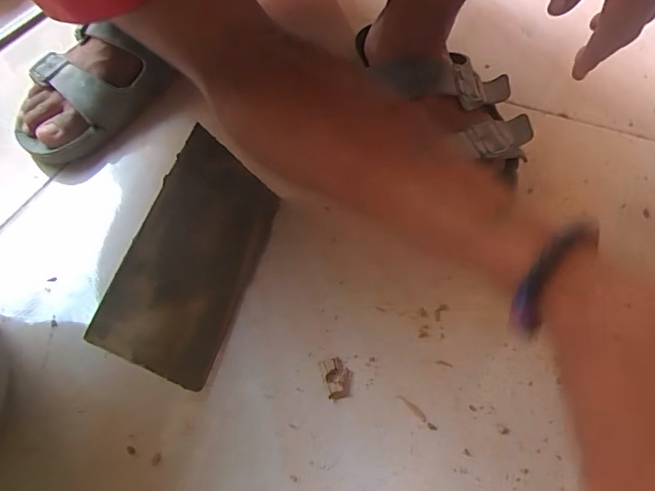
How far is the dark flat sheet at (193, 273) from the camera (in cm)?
30.6
